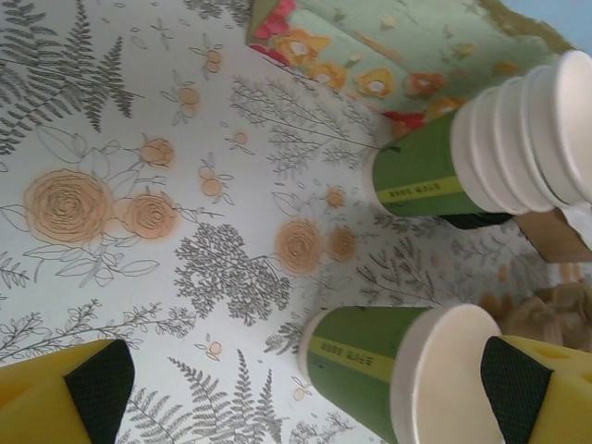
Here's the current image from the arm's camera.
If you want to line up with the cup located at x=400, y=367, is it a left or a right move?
Easy: right.

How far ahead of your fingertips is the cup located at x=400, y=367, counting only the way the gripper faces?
6.1 centimeters.

